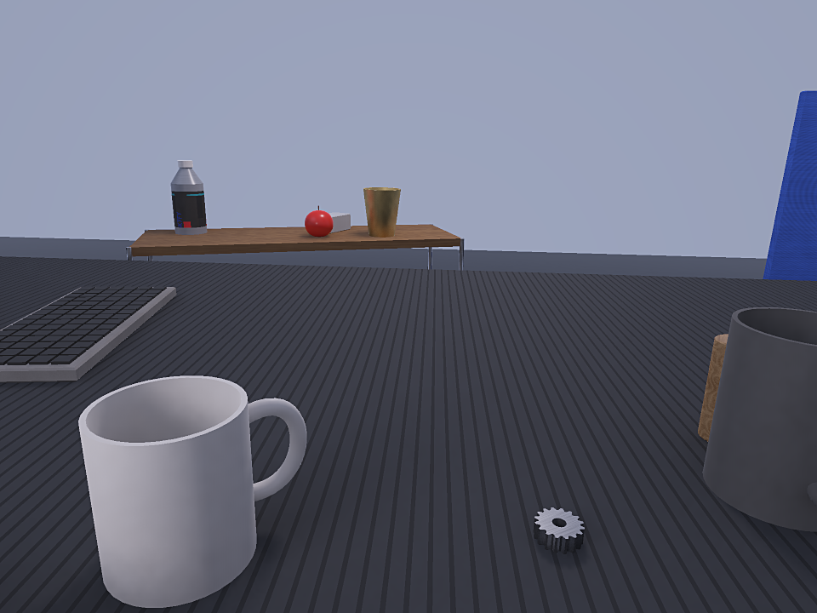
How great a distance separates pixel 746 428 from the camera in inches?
13.56

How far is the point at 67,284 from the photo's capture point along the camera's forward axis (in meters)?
0.856

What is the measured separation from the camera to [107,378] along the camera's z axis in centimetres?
52.9

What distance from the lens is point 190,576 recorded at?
27.2cm

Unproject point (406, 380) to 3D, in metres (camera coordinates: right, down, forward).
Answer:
(-0.002, 0.071, 0.537)

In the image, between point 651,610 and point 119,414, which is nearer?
point 651,610

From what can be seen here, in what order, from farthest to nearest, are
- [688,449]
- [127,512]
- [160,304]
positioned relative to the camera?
[160,304]
[688,449]
[127,512]

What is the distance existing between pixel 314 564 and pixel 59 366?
354 millimetres

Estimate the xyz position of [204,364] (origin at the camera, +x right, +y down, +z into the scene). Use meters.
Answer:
(-0.203, 0.058, 0.565)

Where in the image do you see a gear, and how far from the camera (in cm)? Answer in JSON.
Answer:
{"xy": [558, 530], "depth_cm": 31.7}

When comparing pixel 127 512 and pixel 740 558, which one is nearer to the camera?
pixel 127 512

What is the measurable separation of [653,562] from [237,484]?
22.6 centimetres

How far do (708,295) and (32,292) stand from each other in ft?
3.278

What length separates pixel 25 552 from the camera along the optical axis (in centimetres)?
30.7

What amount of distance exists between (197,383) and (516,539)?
20.2 centimetres

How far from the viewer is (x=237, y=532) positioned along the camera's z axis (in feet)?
0.943

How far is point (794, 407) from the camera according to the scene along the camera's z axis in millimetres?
323

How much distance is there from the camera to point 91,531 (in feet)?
1.062
